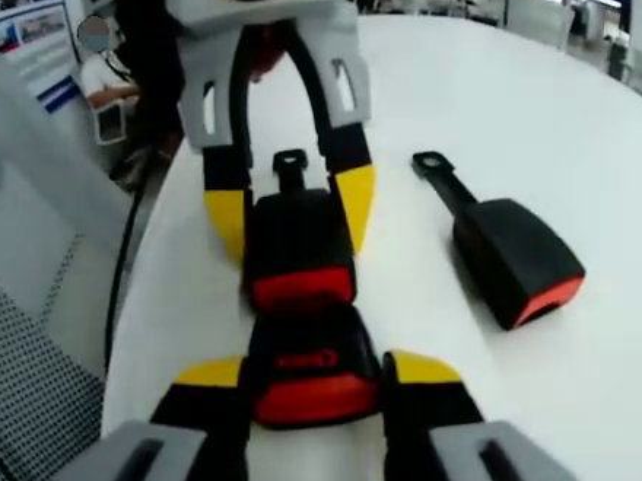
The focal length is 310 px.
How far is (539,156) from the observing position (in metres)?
0.235

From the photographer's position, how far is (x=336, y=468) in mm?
97

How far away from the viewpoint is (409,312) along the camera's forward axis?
0.145 metres

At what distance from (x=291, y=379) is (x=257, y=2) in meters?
0.137

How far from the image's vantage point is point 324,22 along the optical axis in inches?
4.63

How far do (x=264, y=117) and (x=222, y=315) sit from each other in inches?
9.79

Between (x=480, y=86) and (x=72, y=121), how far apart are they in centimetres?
192.3

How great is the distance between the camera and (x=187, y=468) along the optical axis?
0.046 m

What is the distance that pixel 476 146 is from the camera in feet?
0.822

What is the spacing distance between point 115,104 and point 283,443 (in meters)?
1.771

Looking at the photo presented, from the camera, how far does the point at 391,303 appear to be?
150 millimetres

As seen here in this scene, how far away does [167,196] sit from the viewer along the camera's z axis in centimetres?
23.3

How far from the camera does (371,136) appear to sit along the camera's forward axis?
272mm

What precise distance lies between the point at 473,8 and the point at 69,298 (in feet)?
19.899

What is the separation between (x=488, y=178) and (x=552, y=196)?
6.0cm

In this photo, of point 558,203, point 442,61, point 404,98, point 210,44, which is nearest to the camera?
point 210,44

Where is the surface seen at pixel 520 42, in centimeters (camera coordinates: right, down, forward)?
(65.9, -62.1, 68.7)

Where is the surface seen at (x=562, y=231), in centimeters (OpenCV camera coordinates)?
(17.2, -0.4, 17.0)

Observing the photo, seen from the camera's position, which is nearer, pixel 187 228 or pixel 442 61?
pixel 187 228

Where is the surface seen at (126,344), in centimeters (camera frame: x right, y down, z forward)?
(-10.6, 5.9, 13.8)

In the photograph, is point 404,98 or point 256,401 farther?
point 404,98

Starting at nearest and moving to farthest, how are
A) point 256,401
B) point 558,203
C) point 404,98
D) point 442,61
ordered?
point 256,401 < point 558,203 < point 404,98 < point 442,61

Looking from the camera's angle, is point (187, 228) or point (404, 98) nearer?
point (187, 228)
